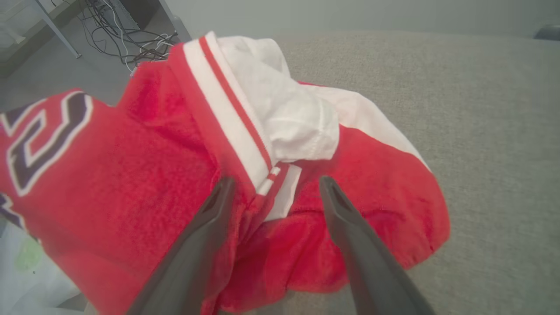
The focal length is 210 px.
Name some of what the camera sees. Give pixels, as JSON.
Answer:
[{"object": "garment", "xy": [131, 184]}]

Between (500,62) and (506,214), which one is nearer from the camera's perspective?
(506,214)

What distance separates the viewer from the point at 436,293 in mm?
118

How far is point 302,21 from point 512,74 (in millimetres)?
485

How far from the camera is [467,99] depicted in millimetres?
178

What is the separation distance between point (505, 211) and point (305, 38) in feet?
0.948

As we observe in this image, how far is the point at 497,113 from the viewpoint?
16.5 cm

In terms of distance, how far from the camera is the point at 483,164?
5.77 inches

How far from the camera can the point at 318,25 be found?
20.98 inches

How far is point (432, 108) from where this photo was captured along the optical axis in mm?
181

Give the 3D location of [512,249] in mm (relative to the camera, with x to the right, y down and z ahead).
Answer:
(137, 49, 119)

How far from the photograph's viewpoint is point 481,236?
12.6cm

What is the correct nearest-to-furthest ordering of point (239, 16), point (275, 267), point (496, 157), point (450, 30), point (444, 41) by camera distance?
point (275, 267) < point (496, 157) < point (444, 41) < point (450, 30) < point (239, 16)

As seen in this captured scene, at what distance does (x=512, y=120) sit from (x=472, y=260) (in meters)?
0.121

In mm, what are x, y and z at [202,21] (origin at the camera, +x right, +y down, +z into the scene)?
(-241, -449, 646)

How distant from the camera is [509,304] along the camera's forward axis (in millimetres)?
107

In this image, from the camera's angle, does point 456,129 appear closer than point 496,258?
No

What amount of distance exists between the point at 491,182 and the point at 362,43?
0.679 feet
